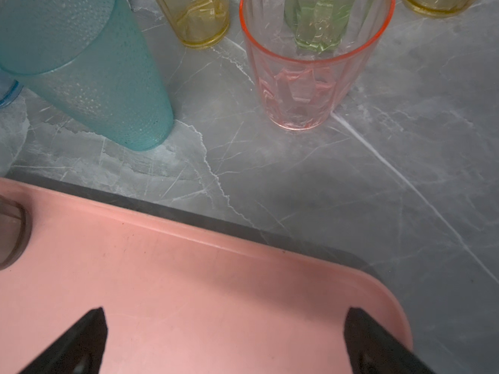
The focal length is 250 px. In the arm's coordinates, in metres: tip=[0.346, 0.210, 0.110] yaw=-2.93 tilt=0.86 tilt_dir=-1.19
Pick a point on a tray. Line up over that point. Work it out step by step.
Tray: pixel (225, 310)
Spot straight below the gripper: (246, 304)
Gap right in the picture ≈ -0.016 m
Gap up in the picture ≈ -0.005 m
Picture right, in the arm's axes = (cos(yaw), sin(yaw)) = (cos(-2.93), sin(-2.93)) = (-0.978, -0.210)
Picture up, in the arm's axes = (-sin(yaw), cos(yaw)) = (0.210, -0.978)
Move = gap right × picture right + gap up × picture up = -0.016 × (-0.978, -0.210) + (-0.005) × (0.210, -0.978) = (0.015, 0.008) m
Target = tip + move = (0.346, 0.210) + (0.015, 0.008) = (0.361, 0.218) m
Length of the move = √(0.015² + 0.008²) = 0.017 m
Lined up already (within 0.02 m)? 0.017 < 0.02, so yes
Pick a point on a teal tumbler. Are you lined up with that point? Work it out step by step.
Teal tumbler: pixel (69, 66)
Spot straight below the gripper: (246, 304)
Gap right in the picture ≈ -0.074 m
Gap up in the picture ≈ 0.109 m
Picture right, in the arm's axes = (cos(yaw), sin(yaw)) = (cos(-2.93), sin(-2.93)) = (-0.978, -0.210)
Picture up, in the arm's axes = (-sin(yaw), cos(yaw)) = (0.210, -0.978)
Move = gap right × picture right + gap up × picture up = -0.074 × (-0.978, -0.210) + 0.109 × (0.210, -0.978) = (0.095, -0.091) m
Target = tip + move = (0.346, 0.210) + (0.095, -0.091) = (0.441, 0.119) m
Length of the move = √(0.095² + (-0.091)²) = 0.132 m
Lined up (within 0.02 m)? 0.132 ≥ 0.02, so no
